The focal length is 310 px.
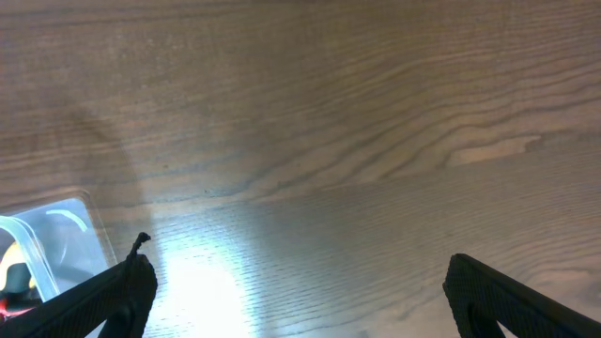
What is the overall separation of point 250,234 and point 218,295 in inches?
3.09

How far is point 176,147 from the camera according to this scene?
306mm

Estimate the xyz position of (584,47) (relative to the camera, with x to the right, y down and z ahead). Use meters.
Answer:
(0.327, -0.137, 0.345)

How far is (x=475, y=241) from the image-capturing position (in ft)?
1.203

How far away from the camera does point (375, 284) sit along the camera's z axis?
35.8 centimetres

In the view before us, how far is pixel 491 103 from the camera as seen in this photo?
34.1cm

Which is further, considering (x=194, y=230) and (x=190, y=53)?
(x=194, y=230)

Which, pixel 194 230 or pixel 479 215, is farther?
pixel 479 215

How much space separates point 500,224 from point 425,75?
0.673 ft

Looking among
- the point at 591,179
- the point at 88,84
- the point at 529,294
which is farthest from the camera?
the point at 591,179

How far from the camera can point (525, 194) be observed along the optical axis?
0.365 metres

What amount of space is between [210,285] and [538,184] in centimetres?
40.4

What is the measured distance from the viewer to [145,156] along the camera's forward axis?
303mm

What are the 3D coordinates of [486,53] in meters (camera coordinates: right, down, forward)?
(0.208, -0.126, 0.332)

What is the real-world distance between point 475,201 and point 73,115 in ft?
1.443

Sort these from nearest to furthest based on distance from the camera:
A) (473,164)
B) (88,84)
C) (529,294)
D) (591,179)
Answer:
(529,294), (88,84), (473,164), (591,179)

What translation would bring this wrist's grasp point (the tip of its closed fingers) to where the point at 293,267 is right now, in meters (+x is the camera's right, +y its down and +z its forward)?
(-0.005, 0.077, 0.247)

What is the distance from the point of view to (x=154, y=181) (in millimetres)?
308

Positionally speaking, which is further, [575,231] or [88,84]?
[575,231]

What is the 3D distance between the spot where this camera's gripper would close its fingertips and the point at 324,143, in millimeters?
239

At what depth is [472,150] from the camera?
1.139ft

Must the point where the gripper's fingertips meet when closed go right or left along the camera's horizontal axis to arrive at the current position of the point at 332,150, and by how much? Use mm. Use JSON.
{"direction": "right", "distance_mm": 38}

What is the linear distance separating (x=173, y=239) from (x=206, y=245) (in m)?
0.034

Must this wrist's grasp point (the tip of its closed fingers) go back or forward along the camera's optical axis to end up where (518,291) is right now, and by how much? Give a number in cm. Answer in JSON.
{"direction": "back", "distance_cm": 2.5}

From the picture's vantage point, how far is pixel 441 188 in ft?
1.147

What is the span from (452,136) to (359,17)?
16.5 centimetres

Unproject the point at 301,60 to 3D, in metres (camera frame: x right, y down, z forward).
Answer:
(0.004, -0.109, 0.308)
